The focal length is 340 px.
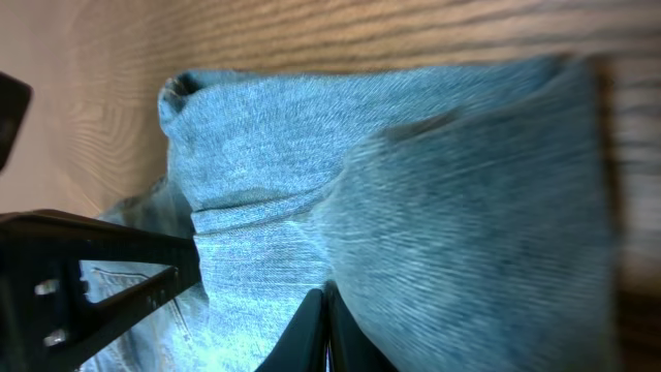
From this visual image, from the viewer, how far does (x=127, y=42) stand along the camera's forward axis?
23.0 centimetres

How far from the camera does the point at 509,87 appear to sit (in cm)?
6.8

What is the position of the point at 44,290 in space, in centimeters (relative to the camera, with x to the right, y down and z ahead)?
(-11.0, 4.1, 12.9)

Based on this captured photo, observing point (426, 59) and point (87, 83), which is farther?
point (87, 83)

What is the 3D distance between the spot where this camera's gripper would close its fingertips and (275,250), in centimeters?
3.2

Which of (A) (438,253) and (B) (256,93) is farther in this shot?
(B) (256,93)

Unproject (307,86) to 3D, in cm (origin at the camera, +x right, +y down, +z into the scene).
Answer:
(-0.6, -3.0, 10.1)

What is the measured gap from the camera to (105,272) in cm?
23.1

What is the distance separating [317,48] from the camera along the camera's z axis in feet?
0.349

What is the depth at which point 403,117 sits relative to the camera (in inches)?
3.33

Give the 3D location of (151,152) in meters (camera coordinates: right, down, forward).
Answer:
(-0.119, -0.022, 0.226)

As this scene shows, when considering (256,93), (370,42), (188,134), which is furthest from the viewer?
(188,134)

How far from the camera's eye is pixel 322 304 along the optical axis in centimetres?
8.4

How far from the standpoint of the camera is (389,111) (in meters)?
0.087

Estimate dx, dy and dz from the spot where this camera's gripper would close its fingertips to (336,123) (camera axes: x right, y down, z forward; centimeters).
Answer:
(0.3, -5.2, 0.2)

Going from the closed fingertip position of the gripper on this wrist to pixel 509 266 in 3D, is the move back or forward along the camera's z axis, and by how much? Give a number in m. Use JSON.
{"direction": "back", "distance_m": 0.027}

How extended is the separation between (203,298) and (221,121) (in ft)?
0.321

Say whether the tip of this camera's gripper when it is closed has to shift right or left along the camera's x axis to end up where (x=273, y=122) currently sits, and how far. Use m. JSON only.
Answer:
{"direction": "left", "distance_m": 0.018}

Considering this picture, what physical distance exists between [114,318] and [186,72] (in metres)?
0.110

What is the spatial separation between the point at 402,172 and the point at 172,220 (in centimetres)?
14.7

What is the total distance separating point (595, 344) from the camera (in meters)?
0.064

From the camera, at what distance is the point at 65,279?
0.441ft

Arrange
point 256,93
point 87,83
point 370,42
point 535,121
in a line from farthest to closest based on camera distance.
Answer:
point 87,83, point 256,93, point 370,42, point 535,121

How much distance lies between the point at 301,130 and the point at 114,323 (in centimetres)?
12.1

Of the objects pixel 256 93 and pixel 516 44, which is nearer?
pixel 516 44

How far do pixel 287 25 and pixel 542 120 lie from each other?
0.087 metres
